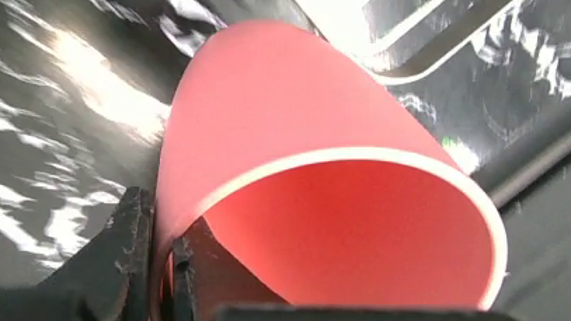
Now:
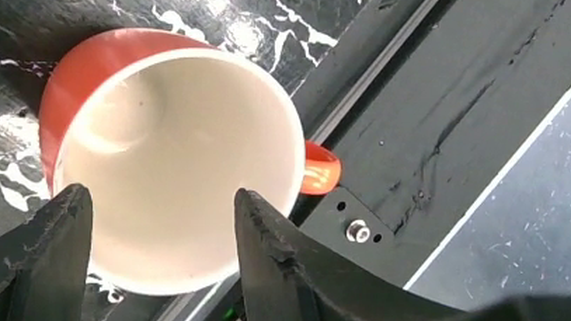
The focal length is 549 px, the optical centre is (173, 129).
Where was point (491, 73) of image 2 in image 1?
out of view
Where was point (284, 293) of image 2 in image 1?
on the gripper
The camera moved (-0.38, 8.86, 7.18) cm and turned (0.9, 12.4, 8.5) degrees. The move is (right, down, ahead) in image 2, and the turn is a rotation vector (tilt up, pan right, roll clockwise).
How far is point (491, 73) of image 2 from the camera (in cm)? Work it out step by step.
Match in image 1: out of view, so can't triangulate
Depth ≈ 33.3 cm
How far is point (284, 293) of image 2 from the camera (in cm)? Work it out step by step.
Match in image 1: it moves with the camera, so can't triangulate
Depth ≈ 9.4 cm
